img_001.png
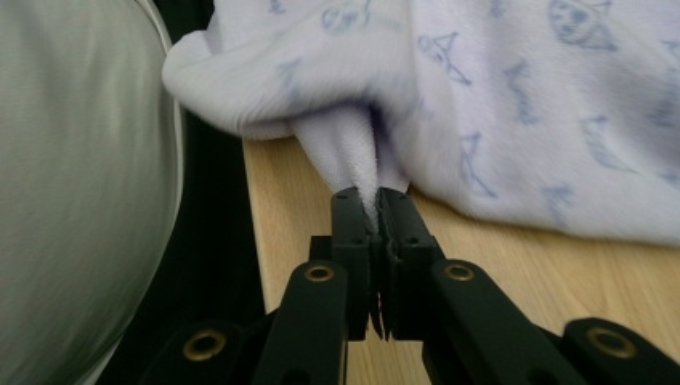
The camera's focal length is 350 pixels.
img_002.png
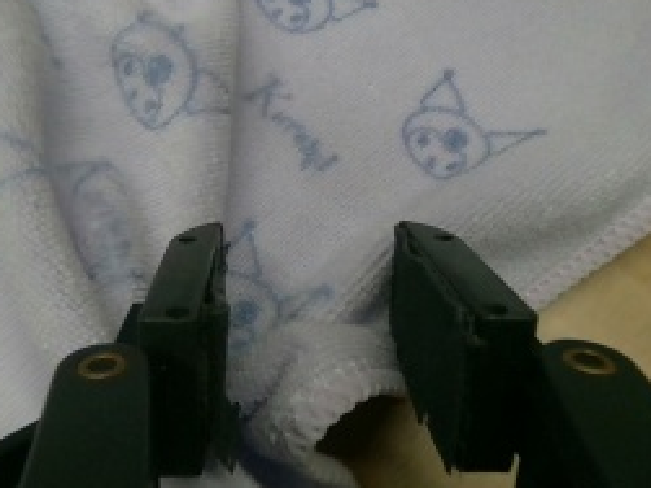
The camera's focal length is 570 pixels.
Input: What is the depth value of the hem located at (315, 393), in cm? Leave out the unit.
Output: 8.9
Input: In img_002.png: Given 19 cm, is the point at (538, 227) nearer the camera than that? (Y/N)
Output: Y
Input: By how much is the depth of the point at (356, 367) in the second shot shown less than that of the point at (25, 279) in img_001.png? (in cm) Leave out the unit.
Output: 3.3
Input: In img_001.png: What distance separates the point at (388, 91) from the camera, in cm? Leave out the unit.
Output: 11.5
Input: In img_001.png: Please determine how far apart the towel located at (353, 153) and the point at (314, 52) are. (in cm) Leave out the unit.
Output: 3.7
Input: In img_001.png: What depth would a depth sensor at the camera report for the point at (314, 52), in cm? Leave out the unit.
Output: 11.8
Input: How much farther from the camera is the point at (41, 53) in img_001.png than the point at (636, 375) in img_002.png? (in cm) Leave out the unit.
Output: 6.7
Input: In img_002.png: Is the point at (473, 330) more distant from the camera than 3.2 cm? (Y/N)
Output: Y
